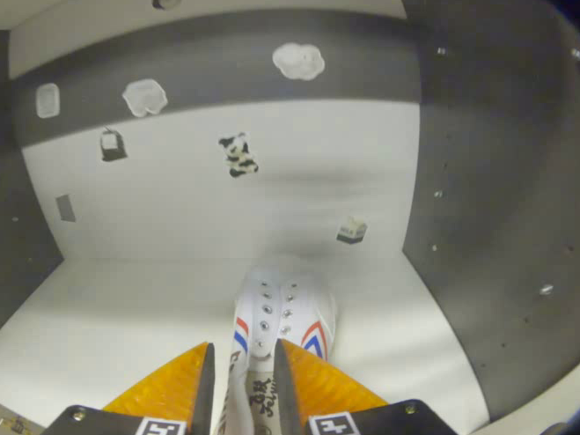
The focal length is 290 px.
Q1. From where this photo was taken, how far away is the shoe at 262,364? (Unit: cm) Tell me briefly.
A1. The shoe at 262,364 is at a depth of 16.7 centimeters.

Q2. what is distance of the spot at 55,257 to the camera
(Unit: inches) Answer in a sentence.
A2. Relative to the camera, the spot at 55,257 sits at a depth of 12.3 inches.

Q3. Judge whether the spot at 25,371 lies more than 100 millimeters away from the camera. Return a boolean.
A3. True

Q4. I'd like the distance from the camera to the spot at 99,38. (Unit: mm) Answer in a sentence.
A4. Looking through the camera, the spot at 99,38 is about 202 millimeters away.

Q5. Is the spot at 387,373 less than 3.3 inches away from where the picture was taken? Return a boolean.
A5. False

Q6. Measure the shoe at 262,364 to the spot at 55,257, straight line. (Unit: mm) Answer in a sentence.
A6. The Euclidean distance from the shoe at 262,364 to the spot at 55,257 measures 366 millimeters.

